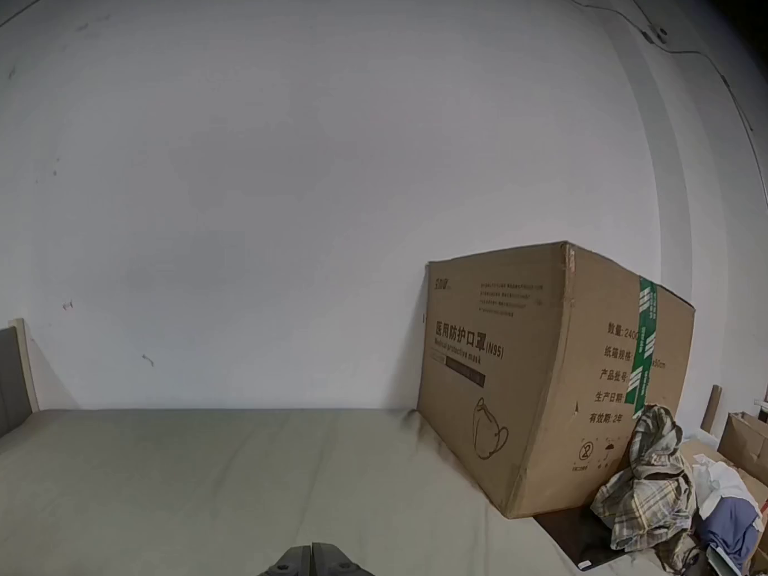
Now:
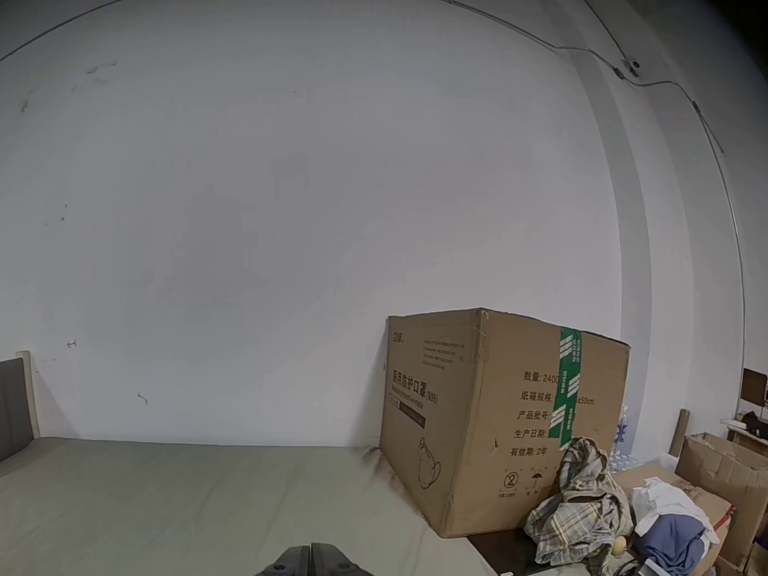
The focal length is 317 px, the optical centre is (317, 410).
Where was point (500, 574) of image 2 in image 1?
[577, 563]
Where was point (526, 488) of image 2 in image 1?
[598, 461]
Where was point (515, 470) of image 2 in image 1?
[591, 440]
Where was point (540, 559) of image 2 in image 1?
[615, 545]
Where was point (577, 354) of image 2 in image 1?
[654, 310]
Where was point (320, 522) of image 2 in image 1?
[365, 501]
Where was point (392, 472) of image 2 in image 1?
[438, 439]
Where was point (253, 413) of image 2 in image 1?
[275, 371]
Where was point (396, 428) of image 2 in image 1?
[441, 388]
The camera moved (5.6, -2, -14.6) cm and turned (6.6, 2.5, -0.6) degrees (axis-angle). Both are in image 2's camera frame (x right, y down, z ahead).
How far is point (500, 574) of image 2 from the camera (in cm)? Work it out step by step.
In image 1: (577, 563)
Lens distortion: too large to triangulate
Depth by eye: about 50.7 cm
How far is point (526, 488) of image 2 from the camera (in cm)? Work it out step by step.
In image 1: (598, 461)
Lens distortion: too large to triangulate
Depth by eye: about 62.9 cm
